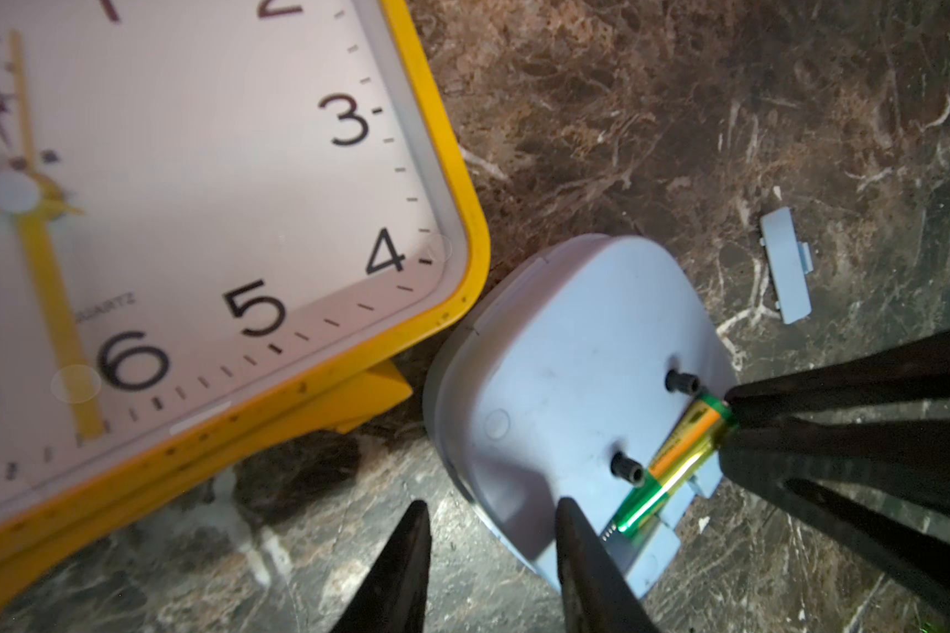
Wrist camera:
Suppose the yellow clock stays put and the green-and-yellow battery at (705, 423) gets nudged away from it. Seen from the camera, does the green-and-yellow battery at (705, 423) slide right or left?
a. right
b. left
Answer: a. right
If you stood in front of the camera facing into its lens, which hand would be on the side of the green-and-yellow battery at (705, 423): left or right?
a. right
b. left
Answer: b. left
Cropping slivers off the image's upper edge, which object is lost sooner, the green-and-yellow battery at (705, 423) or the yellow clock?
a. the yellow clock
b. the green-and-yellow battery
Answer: a. the yellow clock
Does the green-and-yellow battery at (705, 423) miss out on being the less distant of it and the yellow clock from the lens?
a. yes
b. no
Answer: a. yes
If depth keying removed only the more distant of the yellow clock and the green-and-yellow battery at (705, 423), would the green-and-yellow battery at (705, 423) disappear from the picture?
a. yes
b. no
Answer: a. yes
